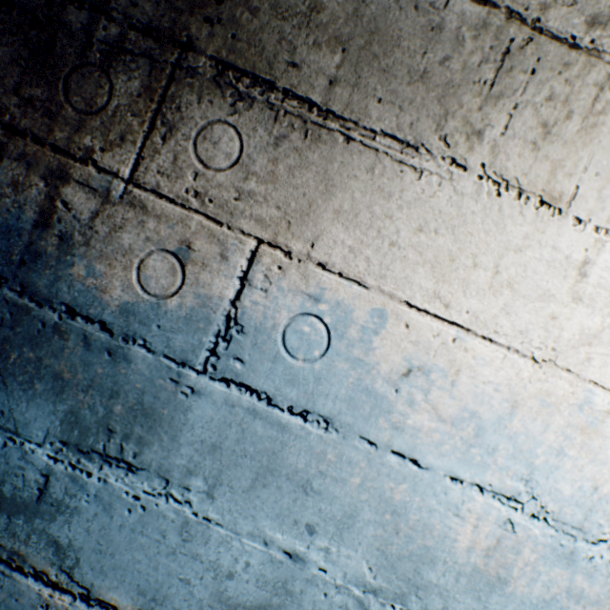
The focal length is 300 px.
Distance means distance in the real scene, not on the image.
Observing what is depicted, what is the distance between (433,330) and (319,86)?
62 centimetres

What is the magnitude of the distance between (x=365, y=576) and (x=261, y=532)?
27 cm

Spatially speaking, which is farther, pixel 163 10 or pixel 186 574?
pixel 186 574

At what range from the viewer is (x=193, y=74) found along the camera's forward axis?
27.5 inches

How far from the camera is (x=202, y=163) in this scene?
0.71 metres

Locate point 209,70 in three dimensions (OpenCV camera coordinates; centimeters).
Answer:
(-22, -54, 70)

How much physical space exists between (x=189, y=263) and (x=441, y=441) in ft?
2.38

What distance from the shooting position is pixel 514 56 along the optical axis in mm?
676

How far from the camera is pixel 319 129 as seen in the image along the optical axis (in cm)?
70

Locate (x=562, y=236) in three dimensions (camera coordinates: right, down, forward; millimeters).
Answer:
(591, -156, 699)

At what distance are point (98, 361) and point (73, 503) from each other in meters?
0.35

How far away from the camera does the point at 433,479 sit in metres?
0.72

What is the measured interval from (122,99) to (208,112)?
201 millimetres

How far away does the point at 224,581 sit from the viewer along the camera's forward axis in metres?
0.74

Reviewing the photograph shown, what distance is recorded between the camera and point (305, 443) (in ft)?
2.37

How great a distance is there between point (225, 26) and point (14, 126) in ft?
1.77

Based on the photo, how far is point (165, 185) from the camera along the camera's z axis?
0.71 meters

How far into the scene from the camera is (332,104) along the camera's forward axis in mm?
696

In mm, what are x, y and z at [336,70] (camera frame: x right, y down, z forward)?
(73, -534, 693)
